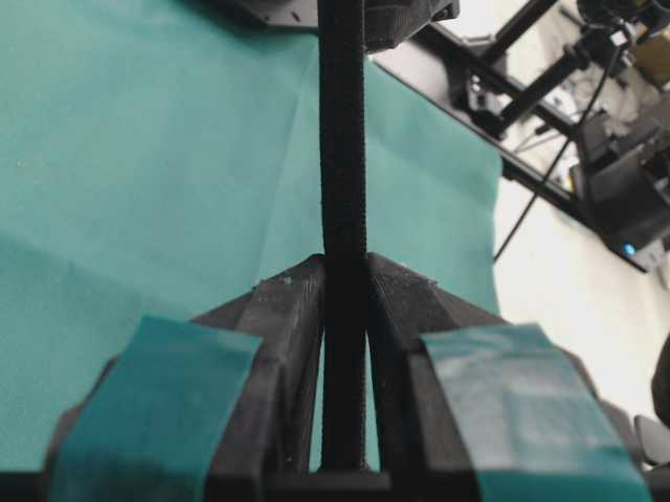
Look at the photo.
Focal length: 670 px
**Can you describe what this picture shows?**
Two dark gripper fingers with teal patches meet at a long black strip, above a teal surface, with black robotic equipment and a cable at the upper right.

**Camera-to-point at x=263, y=35 range? I need it in cm. No need to be exact. Spell it out.**
fifty-seven centimetres

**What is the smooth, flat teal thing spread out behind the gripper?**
A teal cloth or mat

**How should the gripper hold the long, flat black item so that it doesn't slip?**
Pinch it firmly between the two fingertips, keeping its flat length straight.

**Say how far the strip at pixel x=342, y=157 is from the point at x=126, y=142. I need it in cm. No need to be exact. Spell it out.**
thirty-one centimetres

**Which object, the point at x=69, y=232 or the strip at pixel x=342, y=157, has more distance to the camera?**
the point at x=69, y=232

